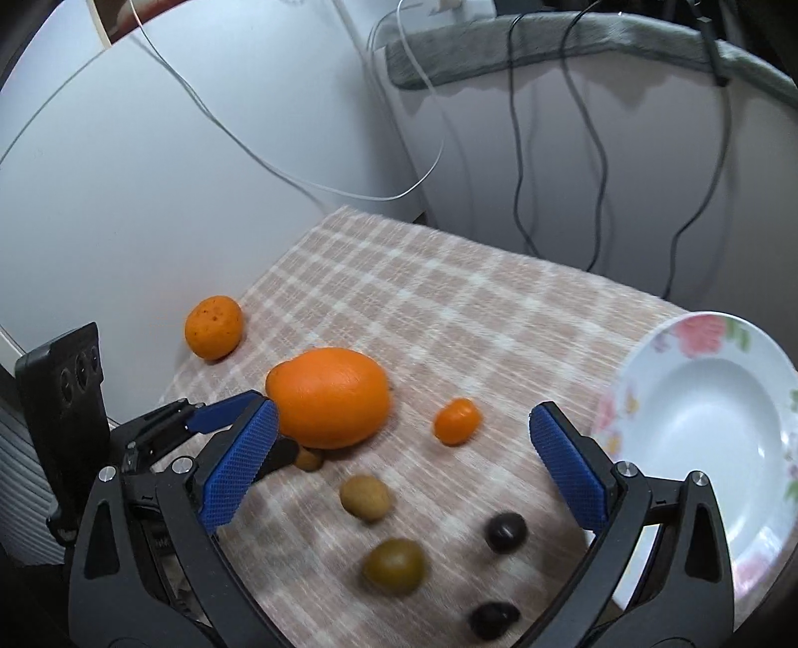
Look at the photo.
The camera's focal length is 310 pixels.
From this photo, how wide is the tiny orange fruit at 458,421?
2.9 cm

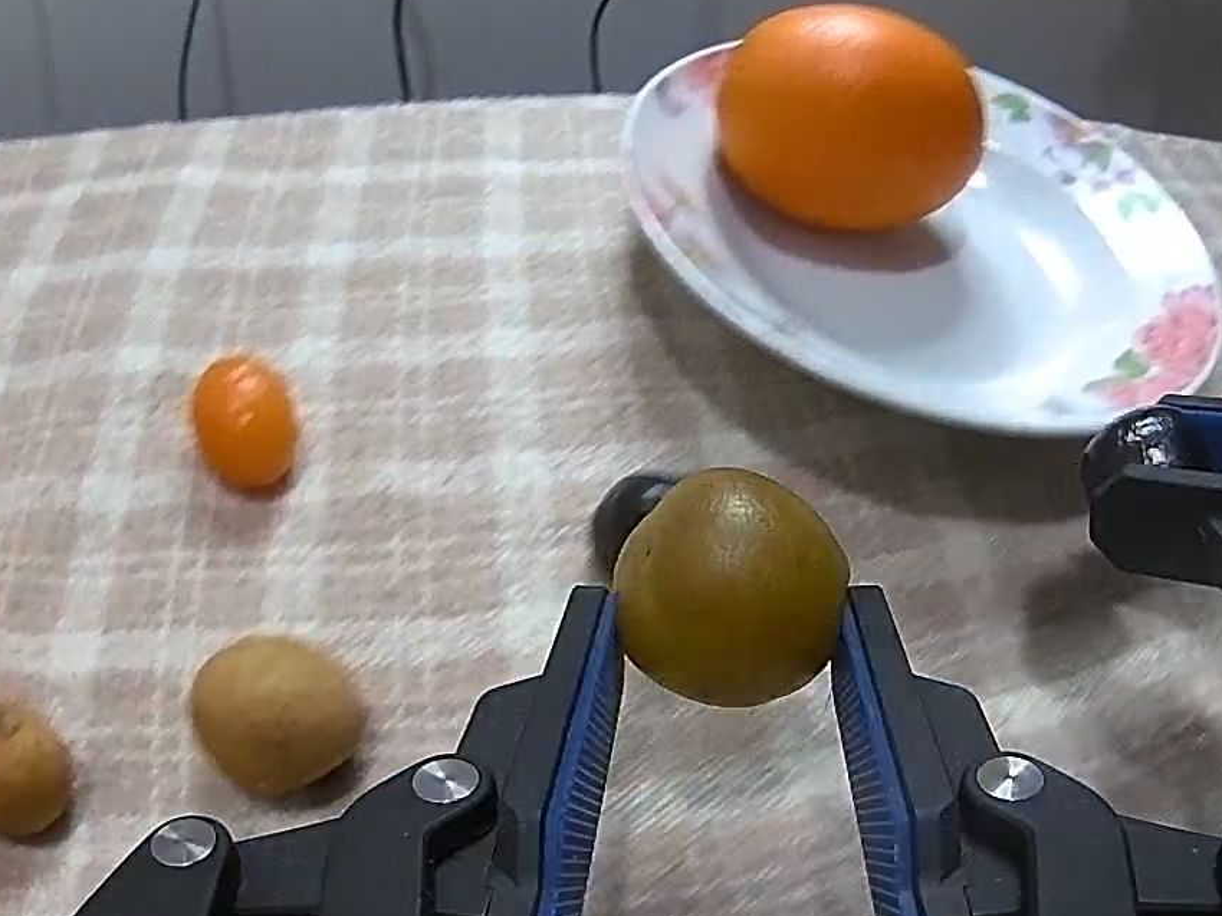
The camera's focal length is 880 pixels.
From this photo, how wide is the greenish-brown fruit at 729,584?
3.1 cm

